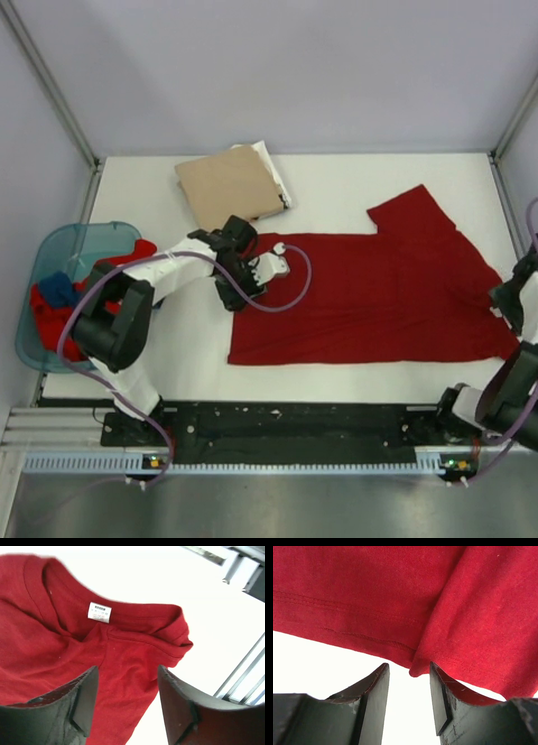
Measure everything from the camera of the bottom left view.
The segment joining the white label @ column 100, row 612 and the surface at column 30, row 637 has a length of 10.4 centimeters.
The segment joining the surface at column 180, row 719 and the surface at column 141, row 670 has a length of 14.4 centimeters.
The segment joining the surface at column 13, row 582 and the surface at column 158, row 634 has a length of 18.3 centimeters.
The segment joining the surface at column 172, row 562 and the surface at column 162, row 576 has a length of 1.7 centimeters.
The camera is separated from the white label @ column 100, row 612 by 19.7 centimeters.
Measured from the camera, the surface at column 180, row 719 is 8.4 centimeters away.
